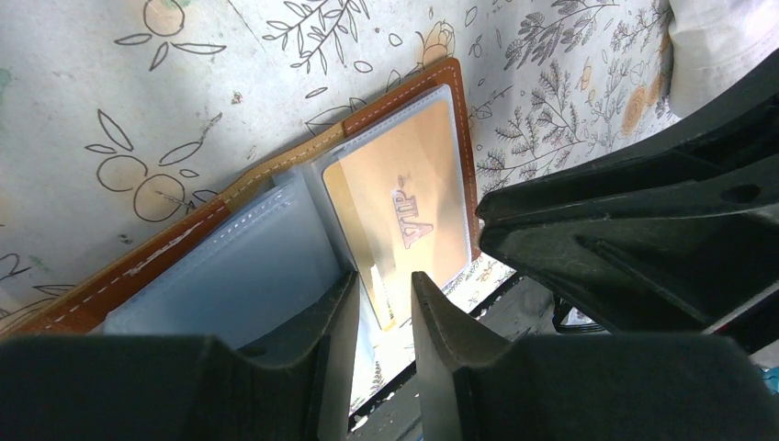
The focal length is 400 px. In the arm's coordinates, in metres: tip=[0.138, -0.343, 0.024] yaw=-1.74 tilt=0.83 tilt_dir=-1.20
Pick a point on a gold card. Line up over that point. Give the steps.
Gold card: pixel (393, 184)
Spot straight below the gripper: (380, 271)
Offset right in the image ≈ 0.006 m
Offset up in the image ≈ 0.034 m
Image right, in the arm's axes = (cos(yaw), sin(yaw)) = (cos(-1.74), sin(-1.74)) = (-0.168, -0.986)
Image up, in the arm's axes = (-sin(yaw), cos(yaw)) = (0.986, -0.168)
Move = offset right × image right + offset up × image up = 0.006 × (-0.168, -0.986) + 0.034 × (0.986, -0.168) = (0.033, -0.012) m
New position = tip + move = (0.138, -0.343) + (0.033, -0.012) = (0.171, -0.355) m
Distance to move = √(0.033² + (-0.012)²) = 0.035 m
Lined up to begin with (within 0.02 m)? 0.035 ≥ 0.02, so no
